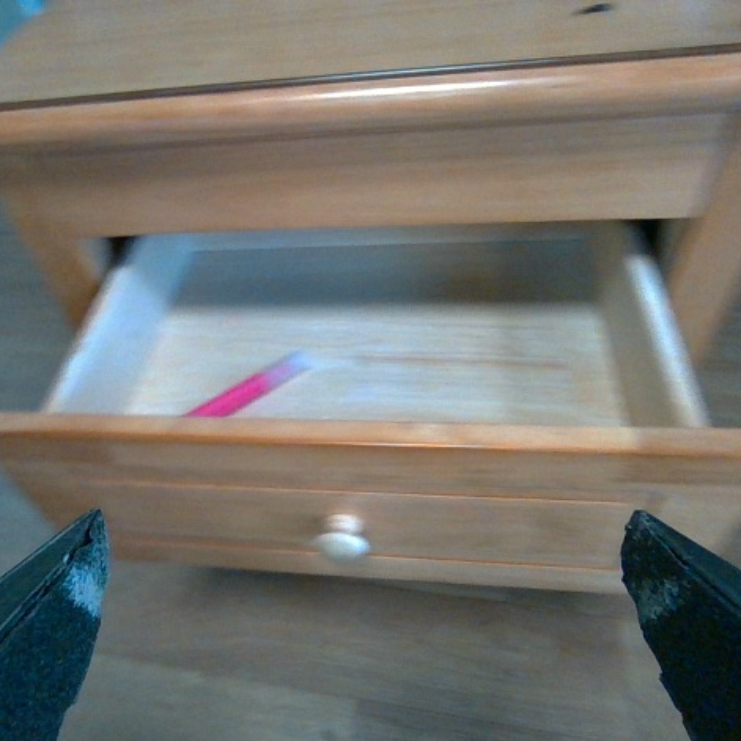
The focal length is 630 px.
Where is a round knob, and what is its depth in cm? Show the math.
Location: (342, 543)
Edges: (315, 538), (365, 538)
Size in pixels = 365 - 315 = 50 px
True size: about 2.6 cm
Distance = focal length * true size / size in pixels = 630 * 2.6 / 50 = 32.8 cm
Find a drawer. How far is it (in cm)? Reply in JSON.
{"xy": [496, 400], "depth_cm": 40.7}
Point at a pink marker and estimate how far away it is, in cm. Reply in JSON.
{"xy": [282, 370], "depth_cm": 44.5}
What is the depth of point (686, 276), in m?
0.36
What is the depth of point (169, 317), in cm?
50.0
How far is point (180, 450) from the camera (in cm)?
29.7
